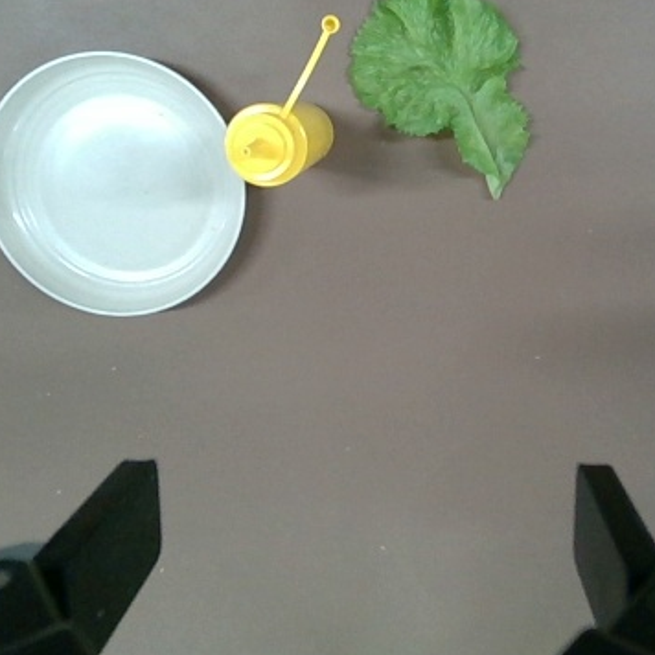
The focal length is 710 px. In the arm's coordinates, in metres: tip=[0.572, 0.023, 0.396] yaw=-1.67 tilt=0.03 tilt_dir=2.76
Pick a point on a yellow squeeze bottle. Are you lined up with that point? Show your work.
Yellow squeeze bottle: at (275, 144)
Spot straight below the gripper: (406, 223)
Gap right in the image ~ -0.069 m
Gap up in the image ~ 0.068 m
Image right, in the arm's axes = (cos(yaw), sin(yaw)) = (cos(-1.67), sin(-1.67)) = (-0.099, -0.995)
Image up, in the arm's axes = (-sin(yaw), cos(yaw)) = (0.995, -0.099)
Move = gap right * image right + gap up * image up = -0.069 * (-0.099, -0.995) + 0.068 * (0.995, -0.099) = (0.074, 0.062) m
New position = tip + move = (0.572, 0.023) + (0.074, 0.062) = (0.646, 0.085) m
Length of the move = sqrt(0.074**2 + 0.062**2) = 0.097 m
Lined up (within 0.02 m)? 0.097 >= 0.02, so no
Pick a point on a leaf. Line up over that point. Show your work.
Leaf: at (435, 52)
Spot straight below the gripper: (406, 223)
Gap right in the image ~ 0.024 m
Gap up in the image ~ 0.128 m
Image right, in the arm's axes = (cos(yaw), sin(yaw)) = (cos(-1.67), sin(-1.67)) = (-0.099, -0.995)
Image up, in the arm's axes = (-sin(yaw), cos(yaw)) = (0.995, -0.099)
Move = gap right * image right + gap up * image up = 0.024 * (-0.099, -0.995) + 0.128 * (0.995, -0.099) = (0.125, -0.037) m
New position = tip + move = (0.572, 0.023) + (0.125, -0.037) = (0.697, -0.014) m
Length of the move = sqrt(0.125**2 + (-0.037)**2) = 0.130 m
Lined up to begin with (within 0.02 m)? 0.130 >= 0.02, so no
